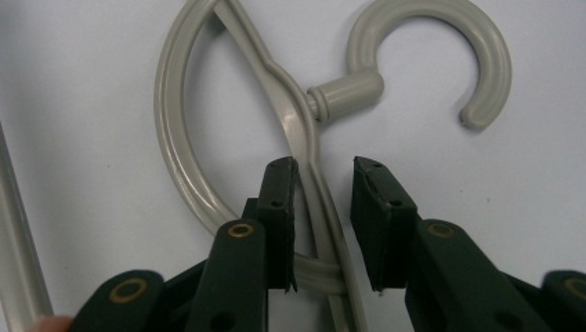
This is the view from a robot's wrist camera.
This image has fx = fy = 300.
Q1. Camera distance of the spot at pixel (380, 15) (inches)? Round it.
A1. approximately 5 in

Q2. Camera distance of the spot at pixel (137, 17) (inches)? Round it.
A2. approximately 5 in

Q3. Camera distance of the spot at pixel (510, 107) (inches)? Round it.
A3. approximately 5 in

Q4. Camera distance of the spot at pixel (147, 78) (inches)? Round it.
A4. approximately 5 in

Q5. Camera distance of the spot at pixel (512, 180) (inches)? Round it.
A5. approximately 4 in

